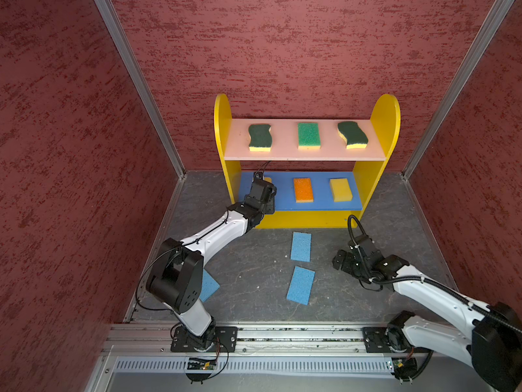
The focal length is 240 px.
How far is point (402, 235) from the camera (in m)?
1.010
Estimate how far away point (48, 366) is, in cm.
57.3
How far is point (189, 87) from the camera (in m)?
0.926
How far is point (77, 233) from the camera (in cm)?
64.6
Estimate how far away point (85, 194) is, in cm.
67.3
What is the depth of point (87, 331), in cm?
68.7
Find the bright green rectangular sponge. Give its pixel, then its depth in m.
(309, 138), 0.732 m
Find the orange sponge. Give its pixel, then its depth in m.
(303, 188), 0.959 m
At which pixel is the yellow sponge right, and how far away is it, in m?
(342, 191), 0.941 m
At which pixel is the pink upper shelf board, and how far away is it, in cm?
(284, 133), 77.7 cm
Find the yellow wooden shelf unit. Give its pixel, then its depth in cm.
(222, 111), 64.0 cm
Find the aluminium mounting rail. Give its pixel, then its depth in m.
(119, 338), 0.780 m
